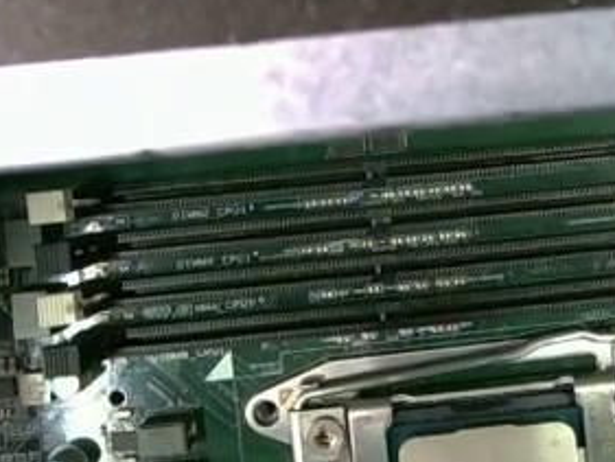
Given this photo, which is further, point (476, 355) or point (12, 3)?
point (476, 355)

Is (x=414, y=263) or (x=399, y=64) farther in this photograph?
(x=414, y=263)

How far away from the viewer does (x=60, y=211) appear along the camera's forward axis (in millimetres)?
178

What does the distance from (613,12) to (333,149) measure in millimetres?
149

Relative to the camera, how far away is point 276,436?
195mm

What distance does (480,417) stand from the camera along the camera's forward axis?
187 mm

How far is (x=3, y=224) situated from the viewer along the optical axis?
19.9 cm

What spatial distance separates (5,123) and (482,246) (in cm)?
15.3

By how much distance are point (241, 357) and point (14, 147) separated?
155mm

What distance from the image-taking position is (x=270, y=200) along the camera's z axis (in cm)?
19.2

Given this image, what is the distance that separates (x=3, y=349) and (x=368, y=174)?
0.289 ft

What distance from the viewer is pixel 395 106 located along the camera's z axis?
0.140 ft

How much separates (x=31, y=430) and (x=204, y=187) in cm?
6.5

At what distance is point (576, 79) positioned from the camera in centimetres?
4.2

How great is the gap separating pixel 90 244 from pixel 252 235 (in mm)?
33

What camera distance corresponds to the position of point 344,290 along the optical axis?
19.2 cm

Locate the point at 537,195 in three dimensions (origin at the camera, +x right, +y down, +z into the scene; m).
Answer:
(0.050, -0.008, 0.186)

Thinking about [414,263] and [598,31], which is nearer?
[598,31]

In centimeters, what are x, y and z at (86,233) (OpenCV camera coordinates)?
(-4.6, 0.0, 19.0)

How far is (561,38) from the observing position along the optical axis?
0.136 feet

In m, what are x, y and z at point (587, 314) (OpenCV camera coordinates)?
(0.062, 0.019, 0.187)
